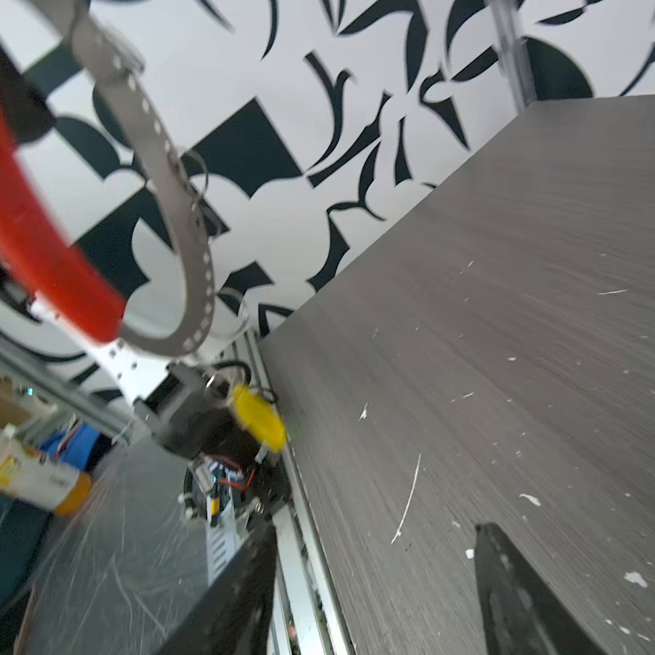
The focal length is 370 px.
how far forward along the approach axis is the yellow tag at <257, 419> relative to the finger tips 28.8 centimeters
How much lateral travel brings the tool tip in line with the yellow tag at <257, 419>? 14.0 centimeters left
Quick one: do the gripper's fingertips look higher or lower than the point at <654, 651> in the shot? higher
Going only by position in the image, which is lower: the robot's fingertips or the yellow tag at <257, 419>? the robot's fingertips
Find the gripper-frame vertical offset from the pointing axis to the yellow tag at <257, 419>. 19.9 centimeters down
